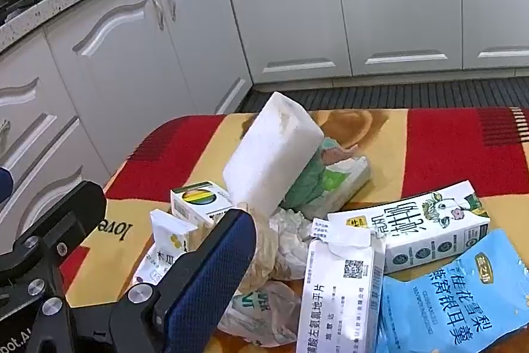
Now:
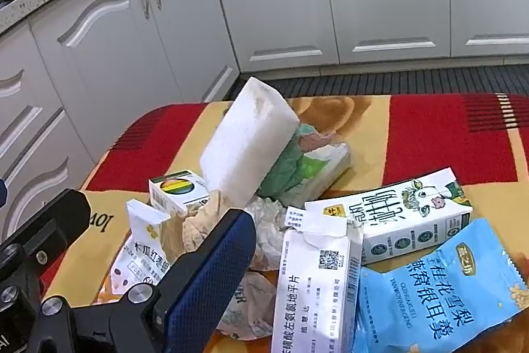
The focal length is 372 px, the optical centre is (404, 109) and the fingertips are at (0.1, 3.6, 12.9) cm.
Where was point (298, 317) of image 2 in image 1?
[323, 324]
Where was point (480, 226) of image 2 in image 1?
[497, 237]
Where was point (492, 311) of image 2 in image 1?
[509, 318]
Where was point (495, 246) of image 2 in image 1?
[511, 256]
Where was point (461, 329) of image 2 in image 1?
[480, 335]
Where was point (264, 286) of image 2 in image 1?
[287, 295]
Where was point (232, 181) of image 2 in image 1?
[257, 194]
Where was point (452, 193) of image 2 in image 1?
[470, 205]
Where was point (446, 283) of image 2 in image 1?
[465, 291]
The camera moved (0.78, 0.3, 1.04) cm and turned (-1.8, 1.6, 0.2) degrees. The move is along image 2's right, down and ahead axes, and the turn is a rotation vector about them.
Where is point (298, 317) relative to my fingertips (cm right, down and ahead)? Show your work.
Same point in image 1: (323, 324)
Lens distortion: too large to triangulate
Depth by eye ≈ 19.2 cm
Right of the camera ≈ -6.4 cm
Down from the camera ≈ 12.5 cm
Offset = (right, down, depth) − fingertips = (-6.4, 12.5, 19.2) − (0.1, 3.6, 12.9) = (-6.5, 8.9, 6.3) cm
Is that point where the fingertips would close? no
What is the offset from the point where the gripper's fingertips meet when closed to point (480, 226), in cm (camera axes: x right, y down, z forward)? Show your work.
Same point in image 1: (497, 237)
Lens distortion: small
Without the rotation = (497, 237) rotated by (1.8, -1.6, -0.2) degrees = (486, 223)
Shift in x = 486 − 480 = 6 px, too small to triangulate
Depth by eye ≈ 24.5 cm
Right of the camera ≈ 5.3 cm
Down from the camera ≈ 8.2 cm
Offset = (right, down, depth) − fingertips = (5.3, 8.2, 24.5) − (0.1, 3.6, 12.9) = (5.2, 4.6, 11.6) cm
Is that point where the fingertips would close? no
